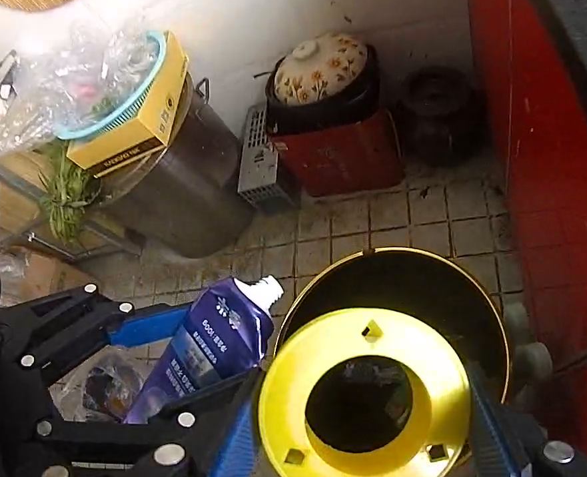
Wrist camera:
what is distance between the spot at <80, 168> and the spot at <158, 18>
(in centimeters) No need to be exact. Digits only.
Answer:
40
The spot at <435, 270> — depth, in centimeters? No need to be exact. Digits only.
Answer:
42
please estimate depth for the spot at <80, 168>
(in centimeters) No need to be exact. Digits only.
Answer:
88
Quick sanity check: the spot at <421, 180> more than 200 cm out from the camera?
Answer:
No
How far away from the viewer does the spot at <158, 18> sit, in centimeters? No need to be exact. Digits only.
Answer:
87
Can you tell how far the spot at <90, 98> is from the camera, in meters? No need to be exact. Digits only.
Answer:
0.77
